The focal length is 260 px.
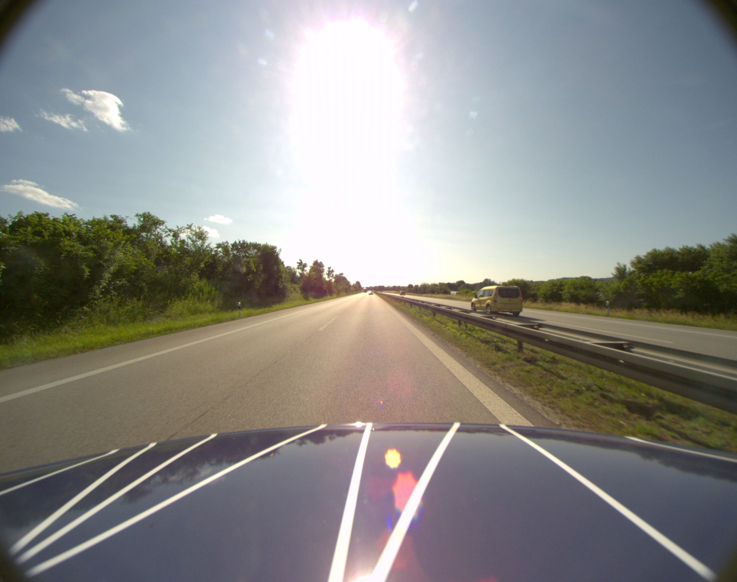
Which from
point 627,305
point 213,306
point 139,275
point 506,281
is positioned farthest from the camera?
point 506,281

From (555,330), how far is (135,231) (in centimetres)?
2754

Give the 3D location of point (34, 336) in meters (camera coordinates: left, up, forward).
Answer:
(11.91, -1.52, 9.20)

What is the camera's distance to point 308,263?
59.7 m

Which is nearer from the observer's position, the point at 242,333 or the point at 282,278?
the point at 242,333

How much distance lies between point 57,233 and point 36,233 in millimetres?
1022

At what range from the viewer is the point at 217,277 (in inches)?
1111

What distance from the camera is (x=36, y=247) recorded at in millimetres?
9869

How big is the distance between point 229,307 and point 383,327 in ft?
53.6

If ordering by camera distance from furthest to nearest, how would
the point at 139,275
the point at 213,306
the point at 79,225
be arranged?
1. the point at 213,306
2. the point at 139,275
3. the point at 79,225

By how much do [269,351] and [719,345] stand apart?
1359 cm

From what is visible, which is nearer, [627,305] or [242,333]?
[242,333]

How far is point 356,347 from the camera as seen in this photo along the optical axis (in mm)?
7619

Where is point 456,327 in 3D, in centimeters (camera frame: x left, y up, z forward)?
(-358, -139, 1068)

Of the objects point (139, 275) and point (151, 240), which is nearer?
point (139, 275)

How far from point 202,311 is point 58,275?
26.4ft

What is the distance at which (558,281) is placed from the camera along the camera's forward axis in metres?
35.6

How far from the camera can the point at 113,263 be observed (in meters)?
12.1

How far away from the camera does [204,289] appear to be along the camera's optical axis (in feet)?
66.3

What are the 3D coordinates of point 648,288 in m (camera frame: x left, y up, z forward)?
(-25.18, 0.48, 23.38)

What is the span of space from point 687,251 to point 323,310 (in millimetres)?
103236

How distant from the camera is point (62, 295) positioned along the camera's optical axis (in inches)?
409

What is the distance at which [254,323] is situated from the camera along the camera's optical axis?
14480 millimetres
